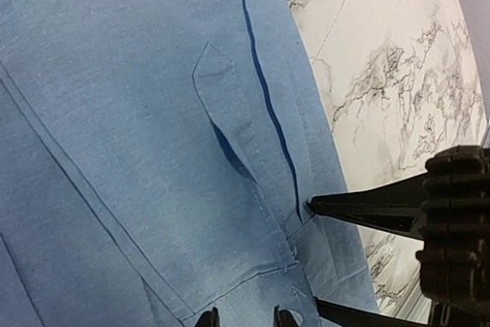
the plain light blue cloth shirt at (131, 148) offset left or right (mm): left by 45
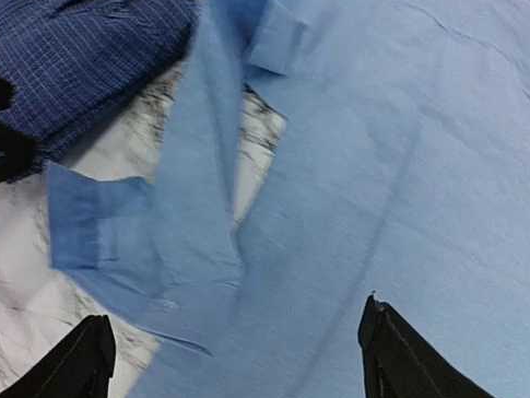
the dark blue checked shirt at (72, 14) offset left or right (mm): left by 135
